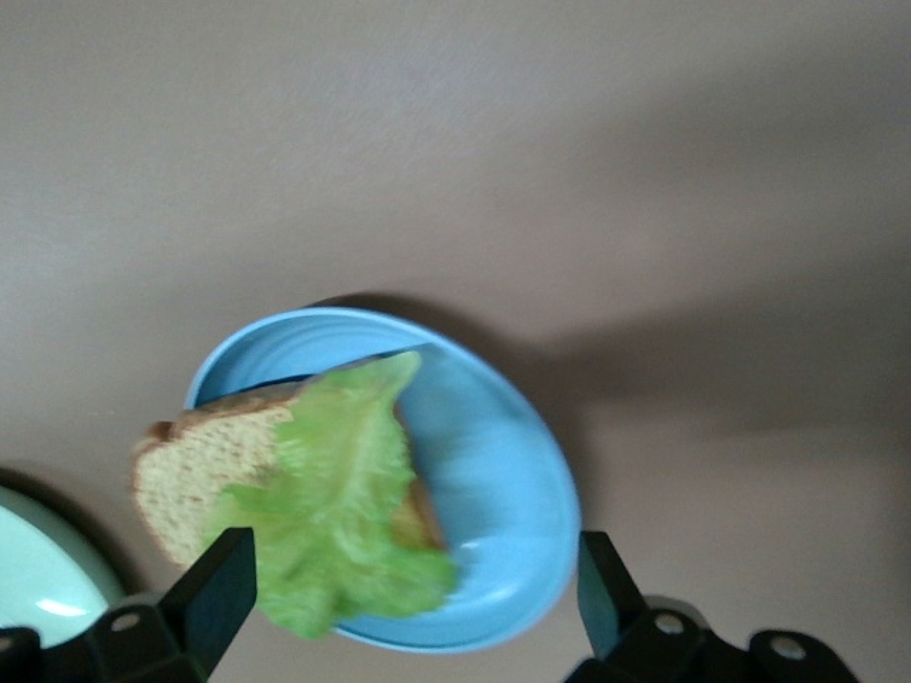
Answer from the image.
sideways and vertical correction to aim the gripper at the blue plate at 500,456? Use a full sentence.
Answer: In the wrist camera view, aligning the jaws with the blue plate at 500,456 takes a move of 1.2 inches to the right and 0.0 inches up.
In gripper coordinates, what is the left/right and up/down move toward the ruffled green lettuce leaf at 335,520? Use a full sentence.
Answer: To center the ruffled green lettuce leaf at 335,520 on the tool axis, the gripper moves 1.6 inches to the left and 0.9 inches down.
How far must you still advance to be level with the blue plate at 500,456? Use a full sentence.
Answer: Measured along the approach axis, the fingertips are short of the blue plate at 500,456 by 3.2 inches.
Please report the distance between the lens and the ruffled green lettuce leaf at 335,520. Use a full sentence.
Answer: The photo places the ruffled green lettuce leaf at 335,520 at a depth of 9.2 inches.
